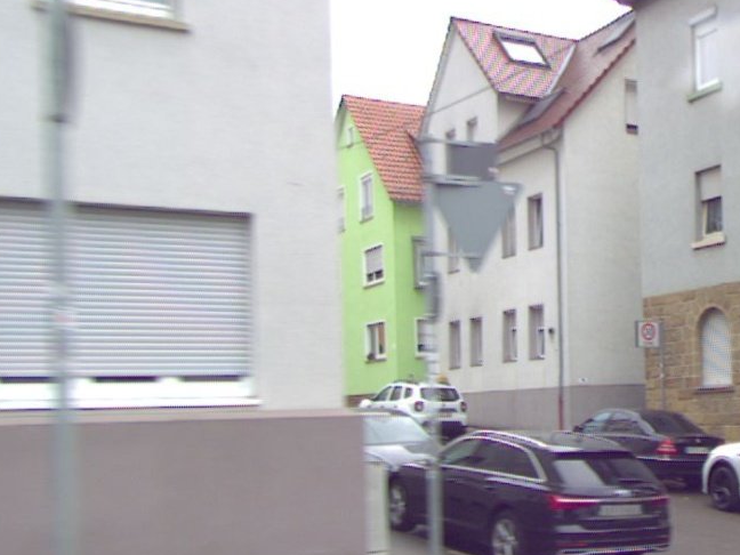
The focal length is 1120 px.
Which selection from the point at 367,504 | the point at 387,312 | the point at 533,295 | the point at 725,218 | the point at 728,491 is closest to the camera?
the point at 367,504

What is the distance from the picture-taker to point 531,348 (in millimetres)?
31670

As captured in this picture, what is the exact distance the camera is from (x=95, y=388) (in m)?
10.3

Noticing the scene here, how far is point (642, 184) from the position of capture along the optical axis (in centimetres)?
2673

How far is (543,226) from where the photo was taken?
31.0m

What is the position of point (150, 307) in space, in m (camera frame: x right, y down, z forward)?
(-1.86, 0.28, 10.44)

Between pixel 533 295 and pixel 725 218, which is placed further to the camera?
pixel 533 295

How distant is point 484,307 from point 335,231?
23647 mm

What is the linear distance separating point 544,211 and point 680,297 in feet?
21.6

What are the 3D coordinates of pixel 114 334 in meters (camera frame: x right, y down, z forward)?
(-2.12, 0.49, 10.26)

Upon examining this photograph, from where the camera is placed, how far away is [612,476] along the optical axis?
39.5 ft

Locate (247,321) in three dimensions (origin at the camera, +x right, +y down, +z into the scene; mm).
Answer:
(-1078, 399, 10707)

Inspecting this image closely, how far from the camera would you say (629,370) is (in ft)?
99.3

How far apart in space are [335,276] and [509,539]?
3729 mm

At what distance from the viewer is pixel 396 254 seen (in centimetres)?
4175

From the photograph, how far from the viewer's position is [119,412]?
9.97 m

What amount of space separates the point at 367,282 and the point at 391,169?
166 inches

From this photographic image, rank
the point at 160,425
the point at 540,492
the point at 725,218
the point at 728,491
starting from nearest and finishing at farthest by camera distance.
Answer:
1. the point at 160,425
2. the point at 540,492
3. the point at 728,491
4. the point at 725,218

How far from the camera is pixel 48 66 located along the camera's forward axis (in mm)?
5429

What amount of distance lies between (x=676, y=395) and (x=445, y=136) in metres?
17.3

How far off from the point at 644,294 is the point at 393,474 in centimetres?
1307

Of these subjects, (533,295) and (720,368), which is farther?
(533,295)

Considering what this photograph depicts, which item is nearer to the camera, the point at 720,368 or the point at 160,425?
the point at 160,425
